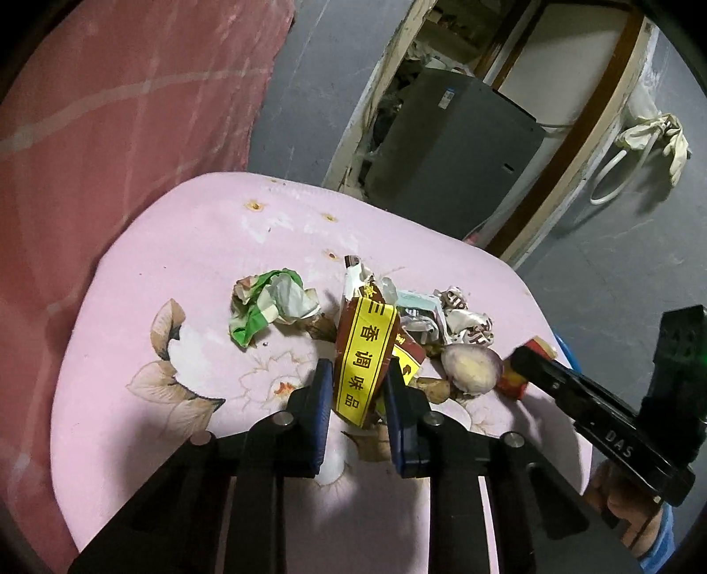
Can you tell how far pixel column 225, row 186 is from the camera? No need to be exact.
Approximately 20 cm.
Which one's nearer, pixel column 427, row 474 or pixel column 490, row 298?
Pixel column 427, row 474.
For this photo, is pixel column 550, row 319 or pixel column 387, row 192 closer to the camera?
Pixel column 550, row 319.
